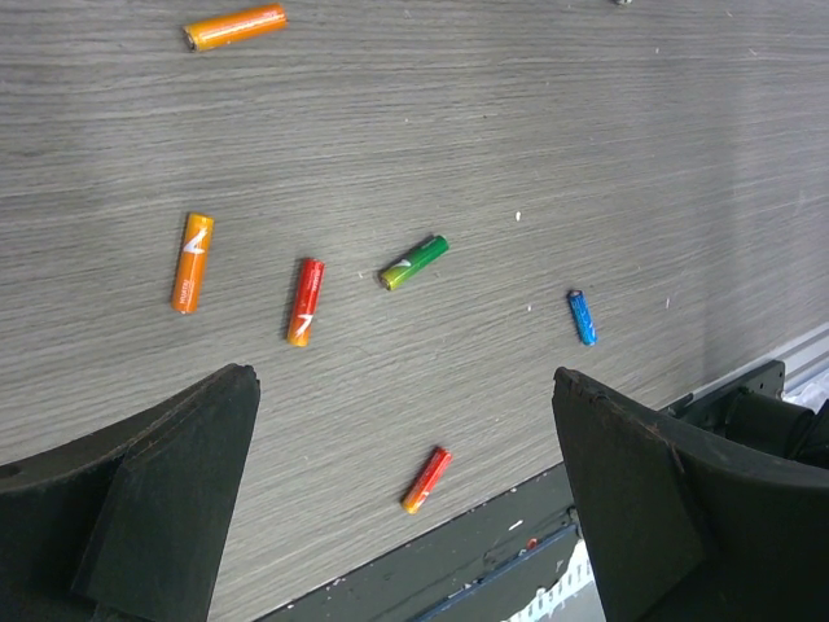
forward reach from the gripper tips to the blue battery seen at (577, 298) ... 15.1 centimeters
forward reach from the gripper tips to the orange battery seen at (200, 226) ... 8.6 centimeters
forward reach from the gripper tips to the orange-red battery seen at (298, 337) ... 6.9 centimeters
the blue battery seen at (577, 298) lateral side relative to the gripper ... right
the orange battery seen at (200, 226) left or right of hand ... left
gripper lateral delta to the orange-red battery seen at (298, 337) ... left by 5.3 centimeters
